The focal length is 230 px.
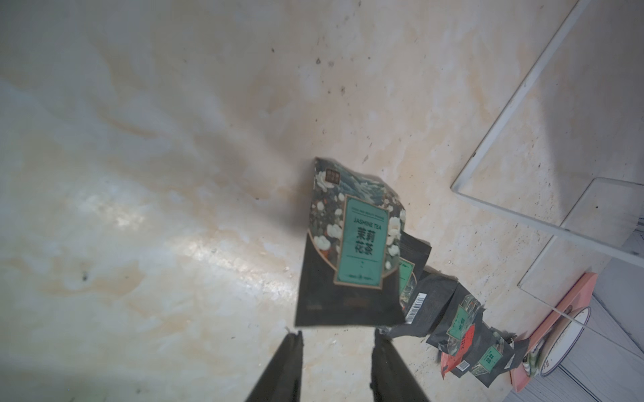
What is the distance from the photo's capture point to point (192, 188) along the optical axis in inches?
4.35

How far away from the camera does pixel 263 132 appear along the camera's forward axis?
116 millimetres

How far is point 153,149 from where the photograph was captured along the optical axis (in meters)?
0.098

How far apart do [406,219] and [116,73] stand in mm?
187

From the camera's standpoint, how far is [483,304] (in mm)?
324

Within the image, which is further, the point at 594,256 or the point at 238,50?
the point at 594,256

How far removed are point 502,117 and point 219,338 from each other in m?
0.276

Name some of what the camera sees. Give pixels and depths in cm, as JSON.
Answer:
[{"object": "beige counter", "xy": [156, 208], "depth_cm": 10.6}, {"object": "jasmine tea bag", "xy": [352, 250], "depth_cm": 12.0}]

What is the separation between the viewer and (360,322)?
11.5 cm

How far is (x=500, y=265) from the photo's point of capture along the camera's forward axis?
30.4 cm

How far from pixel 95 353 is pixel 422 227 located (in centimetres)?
22.9

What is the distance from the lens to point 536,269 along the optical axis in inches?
14.65

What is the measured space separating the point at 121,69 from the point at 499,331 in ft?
1.802

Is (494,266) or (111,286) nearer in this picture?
(111,286)

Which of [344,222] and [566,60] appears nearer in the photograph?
[344,222]

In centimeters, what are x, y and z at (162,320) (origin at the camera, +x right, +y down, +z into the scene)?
(-9.4, 5.6, 12.6)

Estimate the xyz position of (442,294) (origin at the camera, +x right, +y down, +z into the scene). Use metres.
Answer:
(0.125, 0.085, 0.252)

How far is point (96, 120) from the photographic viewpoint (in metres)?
0.088
